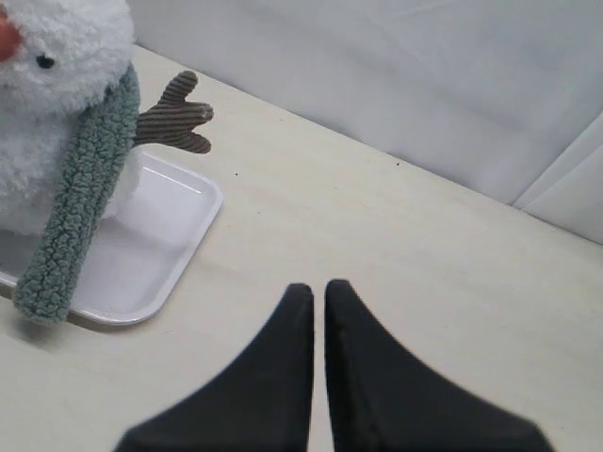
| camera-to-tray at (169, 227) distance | 40.0 cm. |
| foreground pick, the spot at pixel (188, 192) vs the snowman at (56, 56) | The snowman at (56, 56). |
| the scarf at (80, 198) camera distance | 26.9 cm. |
